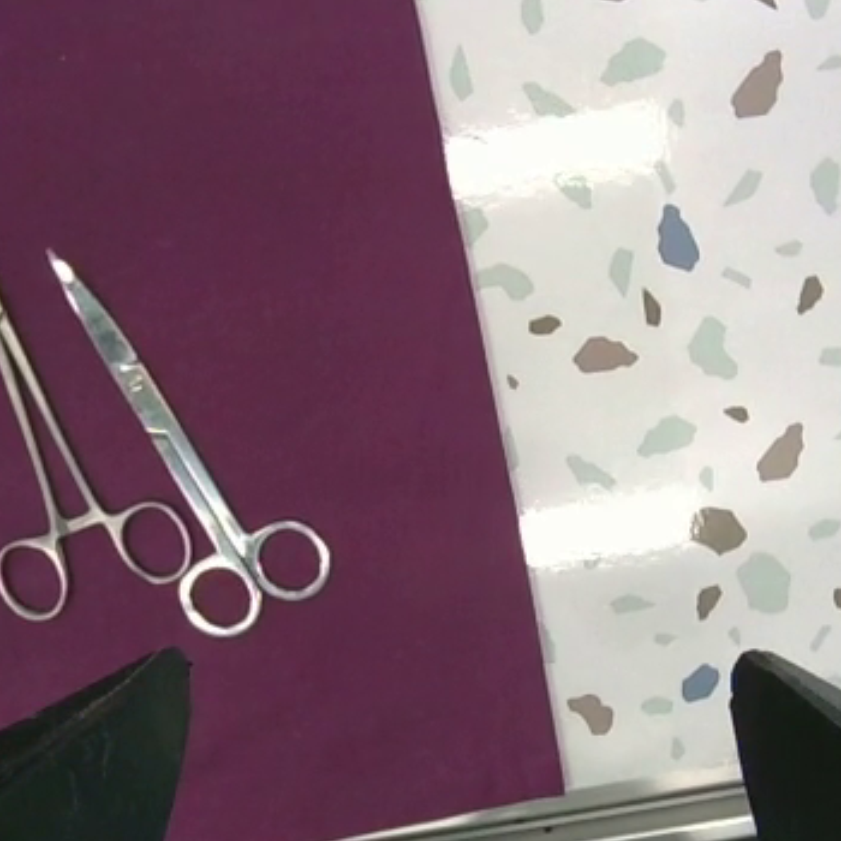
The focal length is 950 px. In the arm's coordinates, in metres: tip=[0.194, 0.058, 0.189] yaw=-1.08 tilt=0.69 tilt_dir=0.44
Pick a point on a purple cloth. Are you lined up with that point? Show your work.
Purple cloth: pixel (217, 138)
Where the gripper would land if lowered vertically: (444, 519)
Error right in the picture ≈ -0.070 m
Error up in the picture ≈ 0.122 m
Picture right, in the arm's axes = (cos(yaw), sin(yaw)) = (cos(-1.08), sin(-1.08)) = (0.471, -0.882)
Picture up, in the arm's axes = (-sin(yaw), cos(yaw)) = (0.882, 0.471)
Move = error right × picture right + error up × picture up = -0.070 × (0.471, -0.882) + 0.122 × (0.882, 0.471) = (0.075, 0.119) m
New position = tip + move = (0.194, 0.058) + (0.075, 0.119) = (0.269, 0.177) m
Distance to move = √(0.075² + 0.119²) = 0.141 m
Lined up (within 0.02 m)? 0.141 ≥ 0.02, so no
